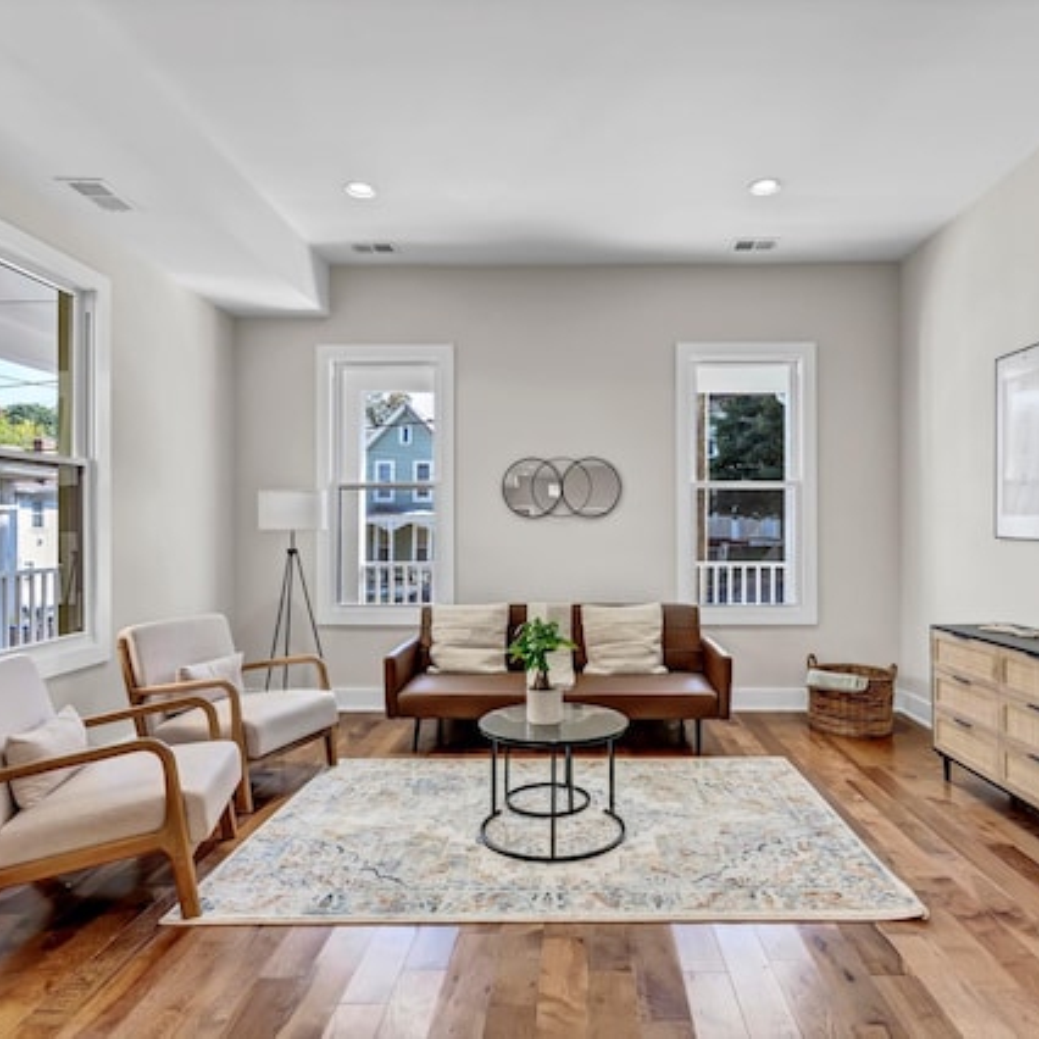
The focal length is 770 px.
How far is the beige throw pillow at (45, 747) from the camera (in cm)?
256.8
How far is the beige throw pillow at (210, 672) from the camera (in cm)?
390.5
